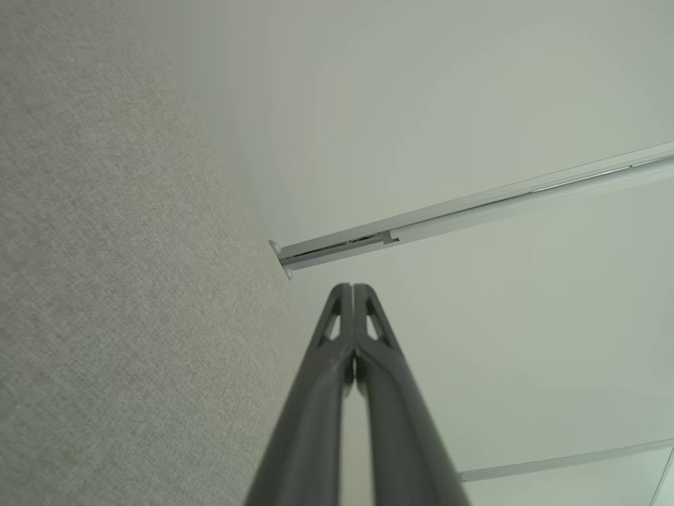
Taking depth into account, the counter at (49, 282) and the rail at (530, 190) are 0.79 metres apart.
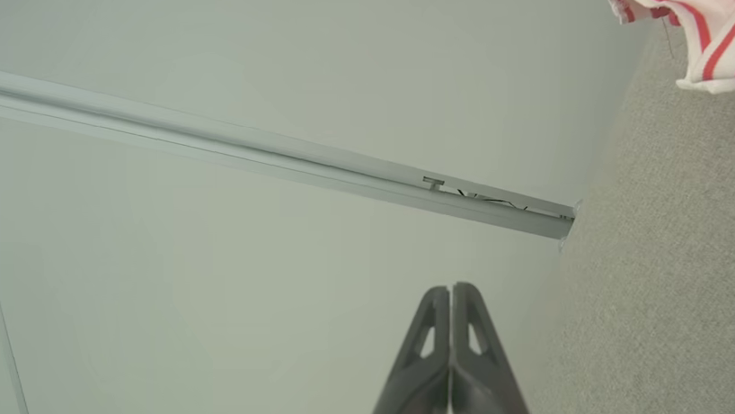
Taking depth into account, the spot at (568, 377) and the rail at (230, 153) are 0.65 metres apart.
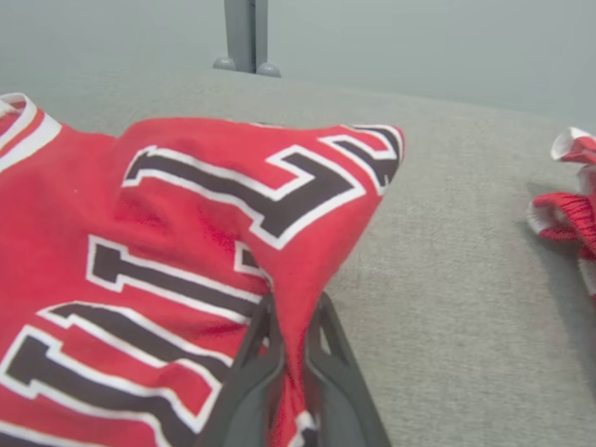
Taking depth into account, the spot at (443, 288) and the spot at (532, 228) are 0.07 metres apart.
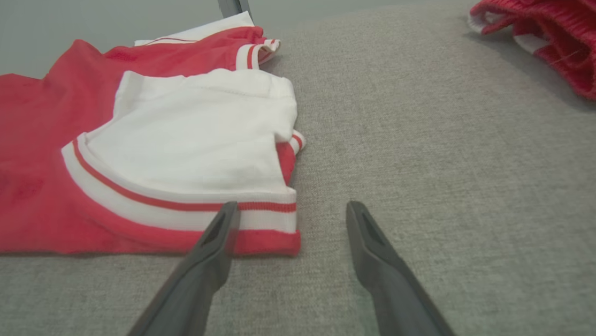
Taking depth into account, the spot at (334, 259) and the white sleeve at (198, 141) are 0.09 metres apart.
